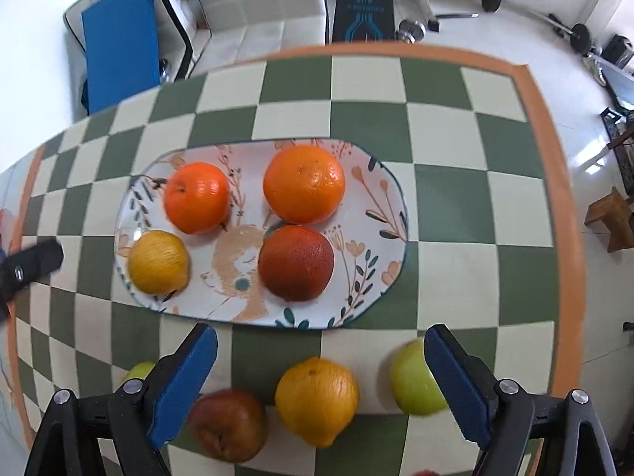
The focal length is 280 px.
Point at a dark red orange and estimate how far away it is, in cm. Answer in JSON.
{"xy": [297, 261], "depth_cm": 18.5}
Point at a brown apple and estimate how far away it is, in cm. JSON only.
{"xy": [227, 425], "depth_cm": 17.0}
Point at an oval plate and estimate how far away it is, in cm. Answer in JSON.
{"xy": [381, 209], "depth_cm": 22.7}
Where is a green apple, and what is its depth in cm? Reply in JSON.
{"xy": [412, 379], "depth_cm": 17.8}
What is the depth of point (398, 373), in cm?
18.6
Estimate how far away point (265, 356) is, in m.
0.231
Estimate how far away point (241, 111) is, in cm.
28.1
